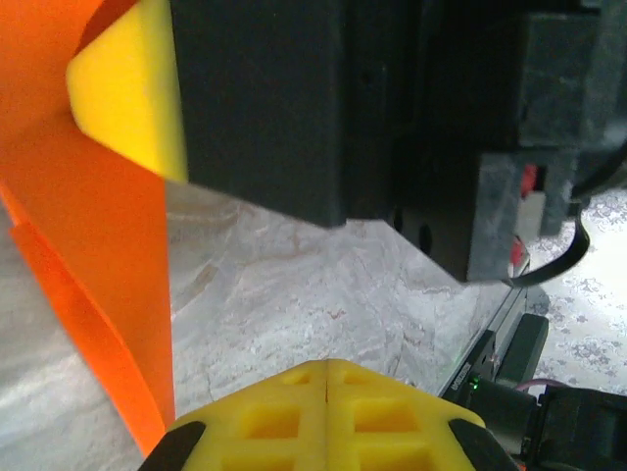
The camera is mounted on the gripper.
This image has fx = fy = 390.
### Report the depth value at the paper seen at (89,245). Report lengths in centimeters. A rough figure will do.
10 centimeters, roughly.

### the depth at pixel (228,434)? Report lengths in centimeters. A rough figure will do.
Somewhere near 6 centimeters.

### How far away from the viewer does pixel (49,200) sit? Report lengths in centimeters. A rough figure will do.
The depth is 9 centimeters.

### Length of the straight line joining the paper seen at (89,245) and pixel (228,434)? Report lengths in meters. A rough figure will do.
Close to 0.07 meters.

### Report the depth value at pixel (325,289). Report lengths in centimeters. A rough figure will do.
Close to 19 centimeters.

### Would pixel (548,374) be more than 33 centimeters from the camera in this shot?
yep

